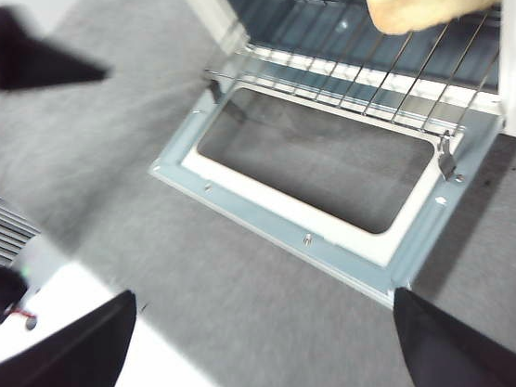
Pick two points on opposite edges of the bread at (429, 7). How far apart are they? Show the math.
Physical span ≈ 8.5 cm
Edges: (368, 7), (487, 7)
Span in the image = 487 - 368 = 119 px
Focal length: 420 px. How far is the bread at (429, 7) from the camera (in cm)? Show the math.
Depth = focal length × physical span / span in the image = 420 × 8.5 / 119 = 30.0 cm
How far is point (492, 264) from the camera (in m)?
0.309
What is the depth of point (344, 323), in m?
0.336
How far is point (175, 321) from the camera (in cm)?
39.9
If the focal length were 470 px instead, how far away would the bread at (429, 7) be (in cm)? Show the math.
Depth = focal length × physical span / span in the image = 470 × 8.5 / 119 = 33.6 cm
